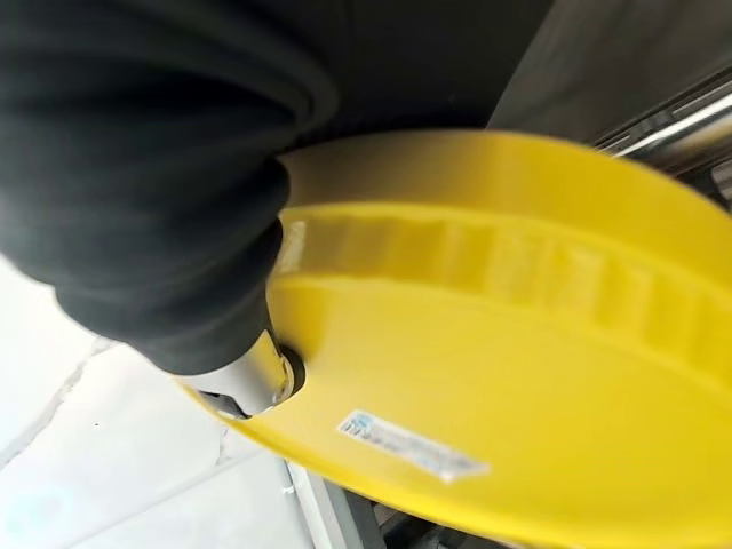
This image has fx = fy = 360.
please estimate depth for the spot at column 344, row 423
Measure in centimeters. approx. 15.4 cm
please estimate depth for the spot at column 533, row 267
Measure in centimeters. approx. 6.5 cm
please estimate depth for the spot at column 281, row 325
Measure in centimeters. approx. 11.2 cm
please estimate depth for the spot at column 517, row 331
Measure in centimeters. approx. 7.1 cm
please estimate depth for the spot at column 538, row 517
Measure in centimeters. approx. 16.1 cm
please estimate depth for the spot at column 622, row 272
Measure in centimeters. approx. 6.1 cm
